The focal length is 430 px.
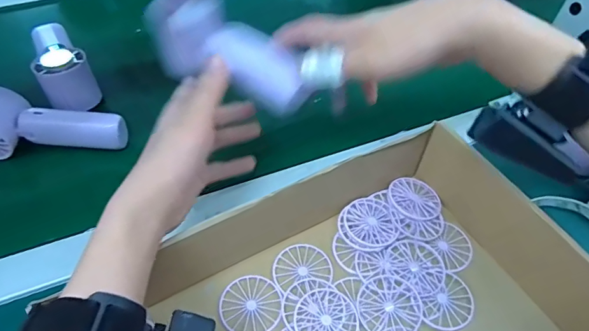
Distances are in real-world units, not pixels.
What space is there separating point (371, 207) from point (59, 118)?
317 millimetres

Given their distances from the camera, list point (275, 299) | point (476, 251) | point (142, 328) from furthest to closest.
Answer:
point (476, 251) > point (275, 299) > point (142, 328)

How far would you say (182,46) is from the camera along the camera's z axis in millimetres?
380

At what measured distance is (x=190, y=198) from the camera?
1.053ft

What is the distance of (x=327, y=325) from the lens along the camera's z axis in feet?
1.103

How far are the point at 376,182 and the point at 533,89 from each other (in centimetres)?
17.5

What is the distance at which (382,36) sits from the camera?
281 millimetres

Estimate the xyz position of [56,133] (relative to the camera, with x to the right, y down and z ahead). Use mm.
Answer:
(-242, -32, 436)

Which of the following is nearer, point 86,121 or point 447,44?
point 447,44

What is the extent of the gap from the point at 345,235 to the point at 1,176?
0.391m

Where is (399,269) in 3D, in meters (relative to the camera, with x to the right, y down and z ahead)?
(0.090, 0.089, 0.368)

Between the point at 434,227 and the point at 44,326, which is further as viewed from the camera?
the point at 434,227

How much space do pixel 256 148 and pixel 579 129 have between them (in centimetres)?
25.1

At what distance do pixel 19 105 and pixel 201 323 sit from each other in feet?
1.059

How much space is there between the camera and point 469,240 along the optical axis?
391 mm

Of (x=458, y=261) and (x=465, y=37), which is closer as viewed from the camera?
(x=465, y=37)

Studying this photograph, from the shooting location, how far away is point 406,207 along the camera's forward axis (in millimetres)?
400

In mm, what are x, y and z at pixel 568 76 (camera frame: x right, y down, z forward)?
(169, -55, 264)

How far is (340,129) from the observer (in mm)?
408

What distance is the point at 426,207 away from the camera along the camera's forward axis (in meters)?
0.406

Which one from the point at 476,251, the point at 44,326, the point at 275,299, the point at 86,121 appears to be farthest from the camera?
the point at 86,121

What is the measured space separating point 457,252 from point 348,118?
156mm

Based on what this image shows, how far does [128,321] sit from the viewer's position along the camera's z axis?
0.235 m
